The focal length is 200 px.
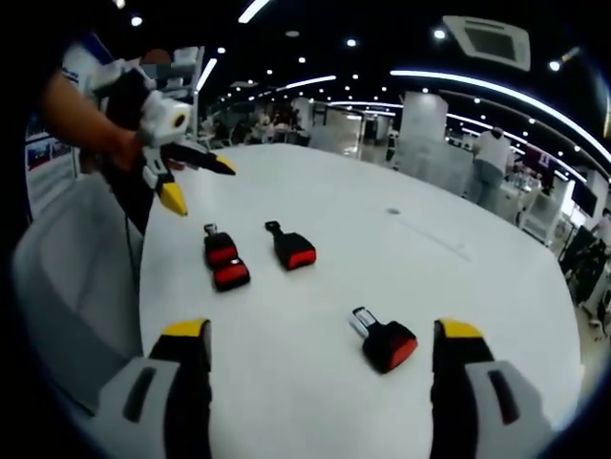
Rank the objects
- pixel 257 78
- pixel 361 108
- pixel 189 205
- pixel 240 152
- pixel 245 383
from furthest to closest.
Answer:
pixel 361 108
pixel 257 78
pixel 240 152
pixel 189 205
pixel 245 383

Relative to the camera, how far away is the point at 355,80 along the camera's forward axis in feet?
14.219

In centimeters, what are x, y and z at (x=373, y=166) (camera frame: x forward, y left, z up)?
(110.6, -36.6, 40.2)

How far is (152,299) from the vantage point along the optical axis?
0.207 metres

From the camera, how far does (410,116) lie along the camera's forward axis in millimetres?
3988

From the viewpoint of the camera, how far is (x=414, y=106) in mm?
3798

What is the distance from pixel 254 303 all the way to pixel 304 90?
6.688m

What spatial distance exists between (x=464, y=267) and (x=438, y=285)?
0.382 feet

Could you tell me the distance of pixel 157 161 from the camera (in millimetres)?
209

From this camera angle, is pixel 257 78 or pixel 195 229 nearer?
pixel 195 229

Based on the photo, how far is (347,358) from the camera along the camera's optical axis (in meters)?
0.182

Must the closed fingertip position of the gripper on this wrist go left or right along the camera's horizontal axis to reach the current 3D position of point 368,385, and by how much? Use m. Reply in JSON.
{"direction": "right", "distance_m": 0.053}

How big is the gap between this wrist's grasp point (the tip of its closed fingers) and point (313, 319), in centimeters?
10.7

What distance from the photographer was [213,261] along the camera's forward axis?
0.267 metres

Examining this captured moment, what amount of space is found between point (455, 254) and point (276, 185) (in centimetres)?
55.3

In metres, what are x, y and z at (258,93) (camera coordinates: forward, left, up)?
(4.858, 1.624, 4.295)

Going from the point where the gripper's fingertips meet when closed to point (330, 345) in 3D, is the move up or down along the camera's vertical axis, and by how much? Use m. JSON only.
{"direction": "down", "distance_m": 0.059}

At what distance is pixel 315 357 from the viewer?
182mm

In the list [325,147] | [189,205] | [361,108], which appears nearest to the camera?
[189,205]

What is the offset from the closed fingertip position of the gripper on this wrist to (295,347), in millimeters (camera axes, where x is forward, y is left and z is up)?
(65, 21, -58)

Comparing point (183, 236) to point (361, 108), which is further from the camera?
point (361, 108)

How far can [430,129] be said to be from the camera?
3.826 m

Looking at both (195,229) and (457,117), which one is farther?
(457,117)

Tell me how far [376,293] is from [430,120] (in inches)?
209.44

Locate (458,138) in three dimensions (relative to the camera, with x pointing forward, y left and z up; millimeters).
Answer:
(4074, -4148, 2731)

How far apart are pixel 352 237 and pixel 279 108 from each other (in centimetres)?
631.7

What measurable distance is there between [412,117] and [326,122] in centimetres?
254.0
